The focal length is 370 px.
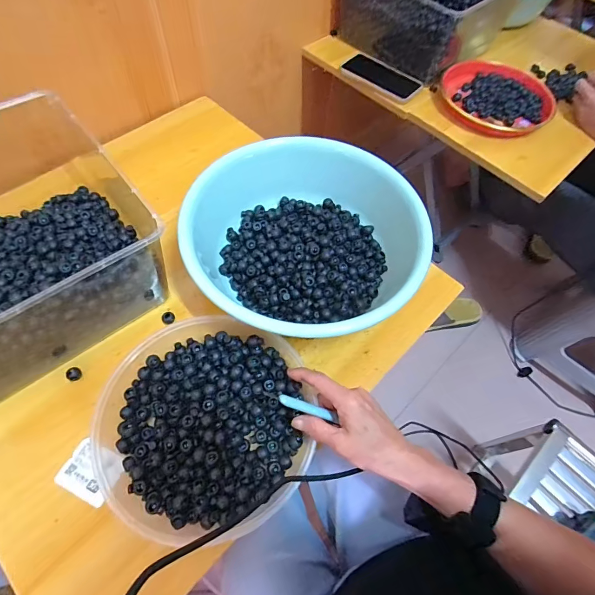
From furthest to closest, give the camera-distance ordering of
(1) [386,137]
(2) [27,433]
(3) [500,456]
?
1. (1) [386,137]
2. (3) [500,456]
3. (2) [27,433]

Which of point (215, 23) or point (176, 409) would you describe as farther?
point (215, 23)

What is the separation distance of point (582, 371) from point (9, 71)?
1.298 metres

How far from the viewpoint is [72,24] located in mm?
518

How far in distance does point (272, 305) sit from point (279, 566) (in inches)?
11.65

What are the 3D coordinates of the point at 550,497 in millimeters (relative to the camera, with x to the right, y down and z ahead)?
(402, 318, 590)

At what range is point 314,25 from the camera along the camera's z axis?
2.609 ft

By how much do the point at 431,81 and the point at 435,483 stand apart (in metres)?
0.748

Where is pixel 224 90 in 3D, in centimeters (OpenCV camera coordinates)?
(-14.5, -41.1, 73.6)

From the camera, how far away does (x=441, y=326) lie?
3.417 ft

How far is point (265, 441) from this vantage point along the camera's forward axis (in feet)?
1.331

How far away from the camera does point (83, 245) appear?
487 millimetres

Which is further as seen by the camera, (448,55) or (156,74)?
(448,55)

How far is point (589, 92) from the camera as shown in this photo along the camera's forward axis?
2.241 ft

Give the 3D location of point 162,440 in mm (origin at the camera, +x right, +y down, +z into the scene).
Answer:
(-141, 150, 388)

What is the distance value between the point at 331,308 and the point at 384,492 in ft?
0.730

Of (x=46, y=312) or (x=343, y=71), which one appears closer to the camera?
(x=46, y=312)

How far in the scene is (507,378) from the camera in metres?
1.030

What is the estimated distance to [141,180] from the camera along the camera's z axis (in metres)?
0.628

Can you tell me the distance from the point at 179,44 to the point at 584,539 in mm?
830

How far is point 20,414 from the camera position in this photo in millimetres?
436

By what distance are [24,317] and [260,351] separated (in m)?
0.243

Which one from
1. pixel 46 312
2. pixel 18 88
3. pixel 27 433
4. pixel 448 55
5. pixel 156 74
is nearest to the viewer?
pixel 46 312
